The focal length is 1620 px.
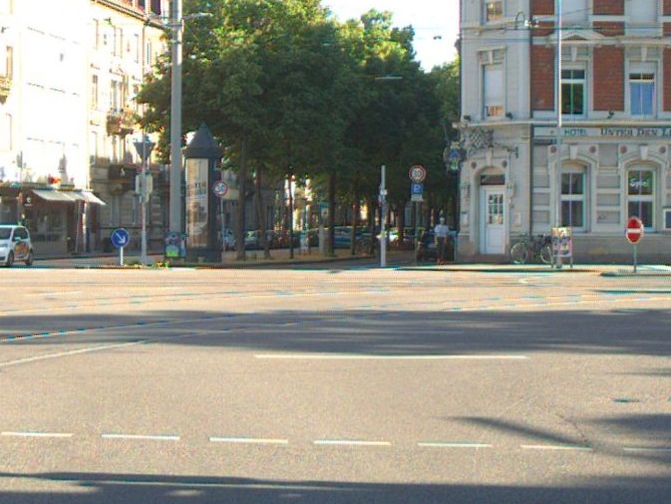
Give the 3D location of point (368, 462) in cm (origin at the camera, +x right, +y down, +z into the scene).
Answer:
(20, 122, 994)

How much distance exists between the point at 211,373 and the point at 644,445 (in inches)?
192

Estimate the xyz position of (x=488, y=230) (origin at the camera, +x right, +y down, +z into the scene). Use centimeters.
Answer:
(559, -77, 6015)

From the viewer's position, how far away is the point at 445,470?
31.8 ft

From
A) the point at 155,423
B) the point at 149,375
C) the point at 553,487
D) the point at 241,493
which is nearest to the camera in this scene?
the point at 241,493

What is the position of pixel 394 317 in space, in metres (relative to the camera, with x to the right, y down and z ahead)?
(0.81, 0.87, 22.80)

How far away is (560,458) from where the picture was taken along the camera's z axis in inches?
411

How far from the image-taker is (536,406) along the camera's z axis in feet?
42.7

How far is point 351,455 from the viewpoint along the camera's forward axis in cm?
1016

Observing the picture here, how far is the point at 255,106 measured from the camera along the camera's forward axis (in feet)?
225

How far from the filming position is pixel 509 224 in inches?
2322

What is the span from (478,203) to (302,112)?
1115cm

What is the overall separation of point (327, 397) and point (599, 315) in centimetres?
1111

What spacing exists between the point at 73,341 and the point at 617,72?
4357 centimetres

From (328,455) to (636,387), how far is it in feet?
16.8

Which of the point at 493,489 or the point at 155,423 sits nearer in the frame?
the point at 493,489

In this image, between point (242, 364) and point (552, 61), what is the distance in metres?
44.3

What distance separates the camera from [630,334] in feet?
66.4

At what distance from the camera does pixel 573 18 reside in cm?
5887

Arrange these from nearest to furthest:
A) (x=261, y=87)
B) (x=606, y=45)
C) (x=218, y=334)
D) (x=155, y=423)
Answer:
(x=155, y=423)
(x=218, y=334)
(x=606, y=45)
(x=261, y=87)

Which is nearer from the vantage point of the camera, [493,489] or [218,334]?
[493,489]

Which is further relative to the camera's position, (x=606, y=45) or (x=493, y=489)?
(x=606, y=45)

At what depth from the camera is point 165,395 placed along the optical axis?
43.3ft
